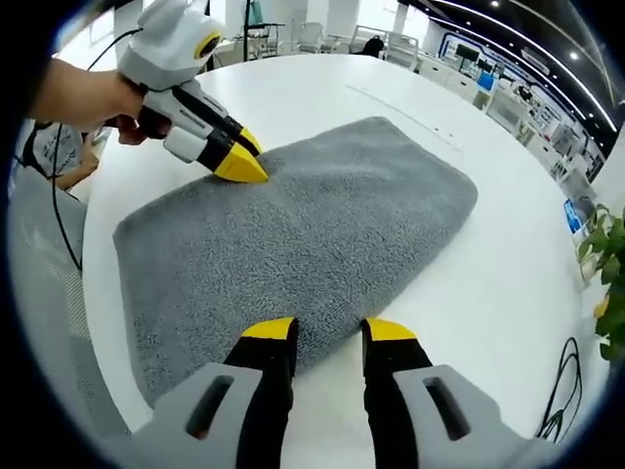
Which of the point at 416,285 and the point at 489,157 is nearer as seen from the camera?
the point at 416,285

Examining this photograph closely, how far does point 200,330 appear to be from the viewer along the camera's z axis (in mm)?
104

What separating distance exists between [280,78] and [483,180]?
1.590 ft

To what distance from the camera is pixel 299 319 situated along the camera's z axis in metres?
0.117

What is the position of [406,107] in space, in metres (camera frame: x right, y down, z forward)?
(0.178, -0.258, 0.363)

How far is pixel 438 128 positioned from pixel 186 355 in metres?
0.489

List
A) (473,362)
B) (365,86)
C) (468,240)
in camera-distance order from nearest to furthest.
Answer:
(473,362) < (468,240) < (365,86)

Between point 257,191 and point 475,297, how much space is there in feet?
0.728

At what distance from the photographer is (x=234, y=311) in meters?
0.115

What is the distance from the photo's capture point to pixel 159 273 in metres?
0.119

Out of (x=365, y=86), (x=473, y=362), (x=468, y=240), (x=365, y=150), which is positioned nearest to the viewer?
(x=473, y=362)

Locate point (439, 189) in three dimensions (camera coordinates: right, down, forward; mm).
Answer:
(124, -42, 193)

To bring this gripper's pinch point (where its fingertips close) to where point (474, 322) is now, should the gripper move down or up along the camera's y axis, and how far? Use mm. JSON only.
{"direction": "down", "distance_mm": 29}

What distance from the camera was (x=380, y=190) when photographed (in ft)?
0.598

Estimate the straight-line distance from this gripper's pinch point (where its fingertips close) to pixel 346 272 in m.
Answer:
0.028

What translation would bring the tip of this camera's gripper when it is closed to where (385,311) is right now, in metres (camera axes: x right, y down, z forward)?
(0.034, 0.005, 0.011)

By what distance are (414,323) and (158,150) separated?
0.376 m

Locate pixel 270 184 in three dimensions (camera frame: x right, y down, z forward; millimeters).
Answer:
(-46, -39, 176)

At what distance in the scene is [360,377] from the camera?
0.363 ft

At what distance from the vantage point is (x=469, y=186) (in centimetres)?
20.0

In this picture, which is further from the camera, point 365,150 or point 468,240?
point 365,150

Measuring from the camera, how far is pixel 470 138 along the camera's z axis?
0.345 metres

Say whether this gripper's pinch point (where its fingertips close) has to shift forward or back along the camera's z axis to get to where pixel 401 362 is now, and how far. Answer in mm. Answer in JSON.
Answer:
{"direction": "back", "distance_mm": 64}

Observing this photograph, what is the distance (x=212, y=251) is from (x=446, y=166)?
0.268 m

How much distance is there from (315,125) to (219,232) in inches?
7.98

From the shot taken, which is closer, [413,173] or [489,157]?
[413,173]

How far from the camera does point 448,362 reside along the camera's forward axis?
11.6 cm
